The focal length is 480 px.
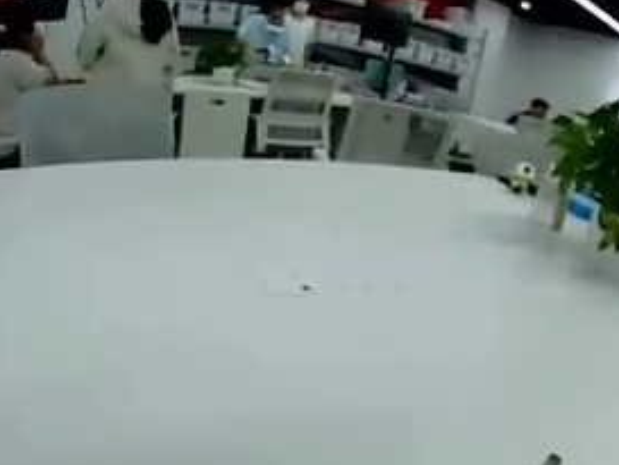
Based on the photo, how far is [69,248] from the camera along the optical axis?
57.4 cm

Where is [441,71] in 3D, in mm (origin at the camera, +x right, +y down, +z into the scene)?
(1818, -2369, 6457)

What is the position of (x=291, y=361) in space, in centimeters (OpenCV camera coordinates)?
(-1.7, 11.6, 42.3)

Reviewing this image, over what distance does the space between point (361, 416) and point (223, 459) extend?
0.400ft

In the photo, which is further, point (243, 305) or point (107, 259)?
point (107, 259)

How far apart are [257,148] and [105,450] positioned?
291.9 centimetres

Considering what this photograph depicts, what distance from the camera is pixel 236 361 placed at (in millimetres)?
412

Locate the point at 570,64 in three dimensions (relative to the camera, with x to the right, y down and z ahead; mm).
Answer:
(3669, -2611, 5962)

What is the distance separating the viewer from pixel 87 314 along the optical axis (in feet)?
1.455

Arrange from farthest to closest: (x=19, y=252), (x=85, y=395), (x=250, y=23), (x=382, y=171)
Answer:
(x=250, y=23) → (x=382, y=171) → (x=19, y=252) → (x=85, y=395)

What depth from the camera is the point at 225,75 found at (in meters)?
3.497

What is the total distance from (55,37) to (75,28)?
282mm

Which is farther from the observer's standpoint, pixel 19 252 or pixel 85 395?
pixel 19 252

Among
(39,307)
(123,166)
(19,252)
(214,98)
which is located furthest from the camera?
(214,98)

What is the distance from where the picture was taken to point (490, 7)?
6.548m

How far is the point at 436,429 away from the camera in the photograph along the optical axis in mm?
360

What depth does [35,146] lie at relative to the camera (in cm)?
99.2

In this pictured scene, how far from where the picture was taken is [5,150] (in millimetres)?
2009

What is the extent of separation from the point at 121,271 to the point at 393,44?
166.51 inches

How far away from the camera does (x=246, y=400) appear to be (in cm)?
36.4

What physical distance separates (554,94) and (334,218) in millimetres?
6692

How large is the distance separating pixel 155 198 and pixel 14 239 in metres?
0.261

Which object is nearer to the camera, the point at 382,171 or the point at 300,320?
the point at 300,320
